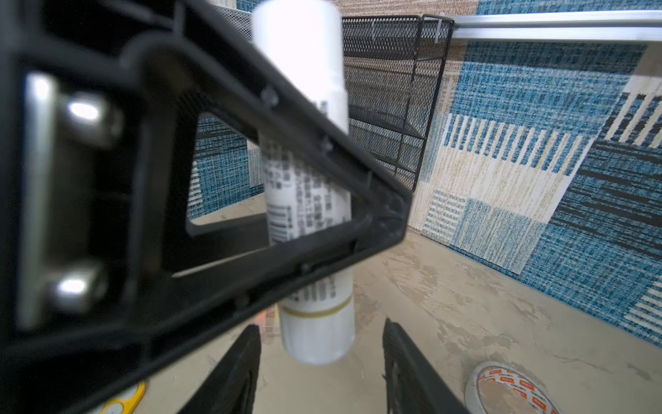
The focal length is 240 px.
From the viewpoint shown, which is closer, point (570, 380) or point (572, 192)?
point (570, 380)

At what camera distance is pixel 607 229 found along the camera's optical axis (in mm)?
402

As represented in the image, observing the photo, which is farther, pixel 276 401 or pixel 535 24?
pixel 535 24

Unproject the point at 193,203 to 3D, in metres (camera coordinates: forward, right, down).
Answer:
(0.593, -0.344, -0.008)

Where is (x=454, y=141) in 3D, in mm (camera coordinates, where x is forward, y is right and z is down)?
(499, 250, -125)

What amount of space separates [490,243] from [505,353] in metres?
0.224

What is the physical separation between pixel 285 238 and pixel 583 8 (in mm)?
523

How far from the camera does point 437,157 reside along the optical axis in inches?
20.80

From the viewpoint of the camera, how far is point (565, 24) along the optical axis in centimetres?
32.5

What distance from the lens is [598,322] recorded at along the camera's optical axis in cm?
40.5

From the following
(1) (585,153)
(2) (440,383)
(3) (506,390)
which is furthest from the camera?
(1) (585,153)

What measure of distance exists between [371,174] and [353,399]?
305 millimetres

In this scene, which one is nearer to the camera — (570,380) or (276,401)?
(276,401)

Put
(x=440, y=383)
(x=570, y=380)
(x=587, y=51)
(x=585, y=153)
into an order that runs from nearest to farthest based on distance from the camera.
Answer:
(x=440, y=383) < (x=570, y=380) < (x=587, y=51) < (x=585, y=153)

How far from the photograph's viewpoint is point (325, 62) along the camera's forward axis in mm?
60

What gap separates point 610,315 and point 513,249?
160 millimetres

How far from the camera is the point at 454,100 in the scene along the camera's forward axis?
0.475m

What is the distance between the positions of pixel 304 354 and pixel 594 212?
21.49 inches

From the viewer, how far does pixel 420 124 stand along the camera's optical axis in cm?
49.3

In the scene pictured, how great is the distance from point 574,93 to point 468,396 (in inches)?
16.91

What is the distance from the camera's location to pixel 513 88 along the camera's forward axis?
0.416 metres

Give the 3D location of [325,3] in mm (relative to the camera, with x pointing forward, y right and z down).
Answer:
(59, -1, -47)

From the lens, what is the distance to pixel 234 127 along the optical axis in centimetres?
6.7
